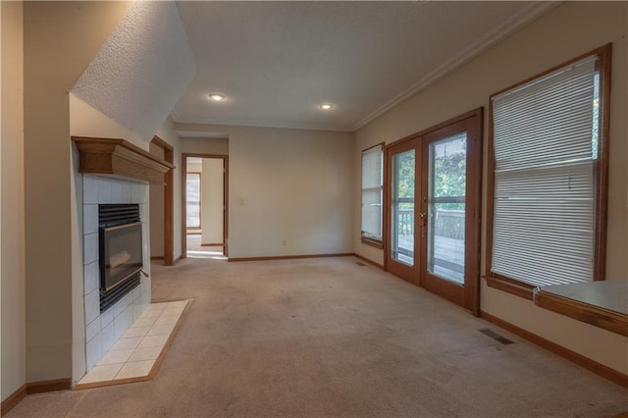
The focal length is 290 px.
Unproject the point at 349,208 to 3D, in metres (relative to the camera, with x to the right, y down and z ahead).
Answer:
(0.75, -0.01, 6.00)

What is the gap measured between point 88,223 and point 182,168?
4.07 m

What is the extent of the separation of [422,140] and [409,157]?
0.41 metres

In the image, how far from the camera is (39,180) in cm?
164

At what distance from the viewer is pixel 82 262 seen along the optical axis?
1813 mm

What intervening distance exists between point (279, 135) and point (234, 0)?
3.46 metres

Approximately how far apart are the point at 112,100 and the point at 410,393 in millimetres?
2727

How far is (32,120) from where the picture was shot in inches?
63.9

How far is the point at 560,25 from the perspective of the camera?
2.10 meters

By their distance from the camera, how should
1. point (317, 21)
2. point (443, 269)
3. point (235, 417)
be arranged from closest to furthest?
point (235, 417)
point (317, 21)
point (443, 269)

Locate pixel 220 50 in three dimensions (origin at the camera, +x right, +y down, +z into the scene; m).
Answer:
(-0.93, -1.57, 2.84)

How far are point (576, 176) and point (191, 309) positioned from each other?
3.51 metres

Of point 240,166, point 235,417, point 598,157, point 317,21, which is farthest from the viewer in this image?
point 240,166

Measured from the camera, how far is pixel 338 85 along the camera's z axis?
3730 mm

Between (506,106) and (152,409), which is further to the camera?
(506,106)

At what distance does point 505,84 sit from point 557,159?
0.87 meters

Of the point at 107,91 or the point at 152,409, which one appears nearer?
the point at 152,409

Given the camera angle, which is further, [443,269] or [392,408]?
[443,269]

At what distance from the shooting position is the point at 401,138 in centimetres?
420

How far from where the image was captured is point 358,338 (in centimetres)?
237

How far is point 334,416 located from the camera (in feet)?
4.88

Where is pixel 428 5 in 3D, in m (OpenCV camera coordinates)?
(0.87, -1.55, 2.18)

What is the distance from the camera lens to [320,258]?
18.7ft
